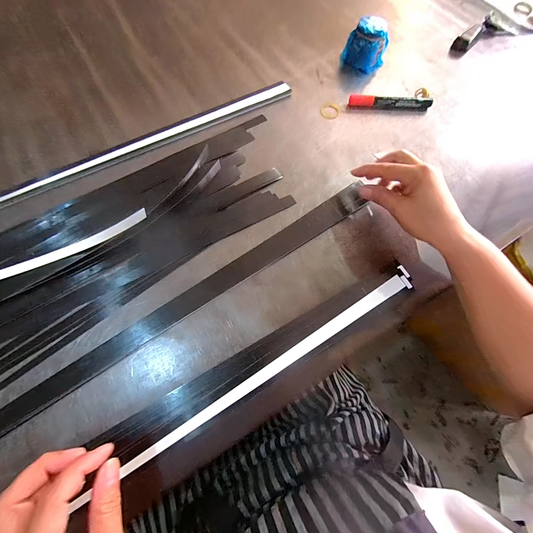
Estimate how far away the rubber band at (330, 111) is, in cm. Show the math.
Opposite edges: (319, 111), (339, 111)
Physical span across the view ≈ 3.3 cm
Span in the image = 339 − 319 = 20 px
Focal length ≈ 260 px
Depth = focal length × physical span ÷ span in the image = 260 × 3.3 ÷ 20 = 42.9 cm
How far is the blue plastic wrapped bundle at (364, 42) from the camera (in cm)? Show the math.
Opposite edges: (376, 16), (357, 73)
Physical span across the view ≈ 10.6 cm
Span in the image = √((376 − 357)² + (73 − 16)²) = 60 px
Depth = focal length × physical span ÷ span in the image = 260 × 10.6 ÷ 60 = 45.9 cm
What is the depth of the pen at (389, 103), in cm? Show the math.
Opposite edges: (348, 101), (431, 105)
Physical span across the view ≈ 13.9 cm
Span in the image = √((431 − 348)² + (105 − 101)²) = 83 px
Depth = focal length × physical span ÷ span in the image = 260 × 13.9 ÷ 83 = 43.5 cm
